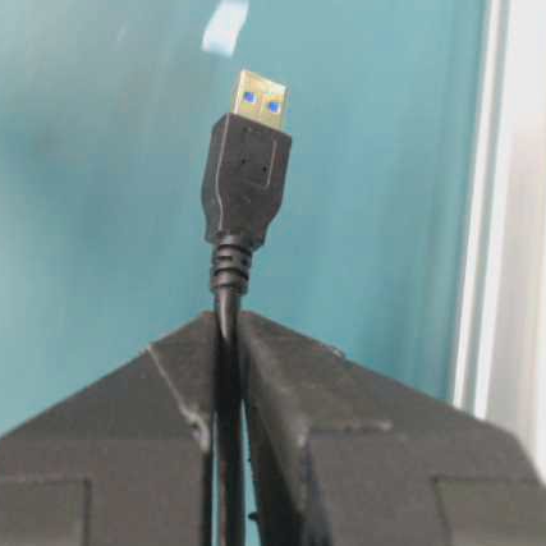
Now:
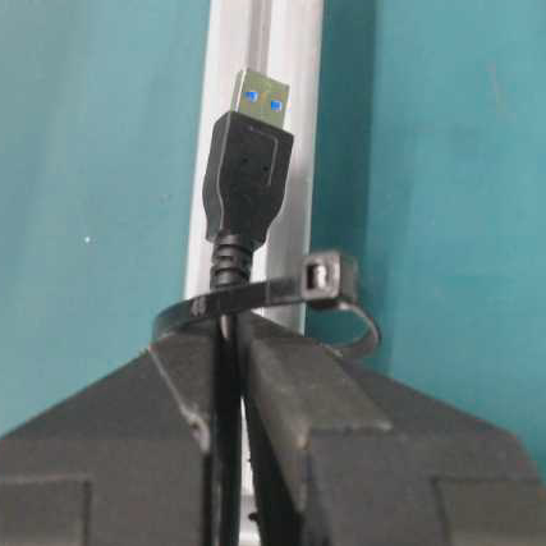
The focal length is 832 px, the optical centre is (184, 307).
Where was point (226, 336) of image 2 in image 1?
moved
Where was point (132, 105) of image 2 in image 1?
[379, 314]
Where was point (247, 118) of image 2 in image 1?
moved
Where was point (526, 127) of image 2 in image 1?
out of view
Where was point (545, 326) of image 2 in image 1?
out of view
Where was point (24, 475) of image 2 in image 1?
on the gripper
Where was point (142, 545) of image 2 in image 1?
on the gripper
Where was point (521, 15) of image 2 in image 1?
out of view
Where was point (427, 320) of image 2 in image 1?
out of view
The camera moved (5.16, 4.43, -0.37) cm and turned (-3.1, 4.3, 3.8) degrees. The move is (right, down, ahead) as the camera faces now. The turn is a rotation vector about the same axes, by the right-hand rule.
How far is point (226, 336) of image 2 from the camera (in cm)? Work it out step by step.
Same point in image 1: it moved, so can't triangulate
Estimated depth ≈ 15.4 cm
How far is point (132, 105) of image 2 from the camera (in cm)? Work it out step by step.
Same point in image 1: (379, 314)
Lens distortion: small
Corrected for the turn = (379, 314) rotated by (3.1, -4.3, -3.8) degrees = (313, 258)
Parallax in x = 313 − 132 = 181 px
Pixels from centre = 313 − 184 = 129 px
Depth = (focal length × move right − pixels from centre × move ahead) ÷ parallax = (832 × 5.16 − 129 × (-0.37)) ÷ 181 = (4293.12 − (-47.73)) ÷ 181 = 4340.85 ÷ 181 = 24.0 cm
